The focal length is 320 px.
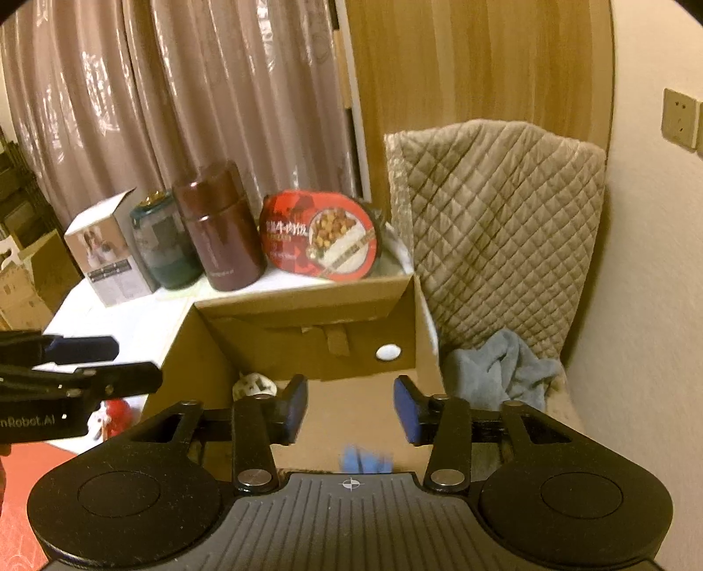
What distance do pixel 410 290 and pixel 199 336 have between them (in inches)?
8.03

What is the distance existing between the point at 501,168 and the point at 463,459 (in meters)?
0.51

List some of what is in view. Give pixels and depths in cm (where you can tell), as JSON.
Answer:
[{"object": "grey towel", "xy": [500, 369], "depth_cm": 54.4}, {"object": "quilted beige cover", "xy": [496, 220], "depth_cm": 50.6}, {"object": "blue binder clip", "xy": [364, 461]}, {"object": "open cardboard box", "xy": [303, 308], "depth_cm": 29.0}]

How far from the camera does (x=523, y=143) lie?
0.43m

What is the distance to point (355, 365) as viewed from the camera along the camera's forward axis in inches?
13.70

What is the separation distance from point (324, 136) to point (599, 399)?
135.7 centimetres

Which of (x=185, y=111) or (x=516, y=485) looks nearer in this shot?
(x=516, y=485)

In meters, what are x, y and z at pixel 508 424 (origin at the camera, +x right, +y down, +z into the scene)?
(0.041, 0.031, 0.074)

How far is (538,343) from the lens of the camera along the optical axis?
65.3 cm

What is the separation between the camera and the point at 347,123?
3.822 feet

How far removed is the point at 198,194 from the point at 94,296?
16.81 inches

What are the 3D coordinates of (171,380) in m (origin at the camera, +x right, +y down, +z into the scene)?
(-0.151, 0.064, 0.244)

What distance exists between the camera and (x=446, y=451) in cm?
6.7

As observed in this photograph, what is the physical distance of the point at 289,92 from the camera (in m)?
1.07

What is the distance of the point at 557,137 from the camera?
0.42 metres

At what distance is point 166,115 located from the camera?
3.491 feet

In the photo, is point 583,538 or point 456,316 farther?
point 456,316

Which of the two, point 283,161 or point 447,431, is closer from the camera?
point 447,431
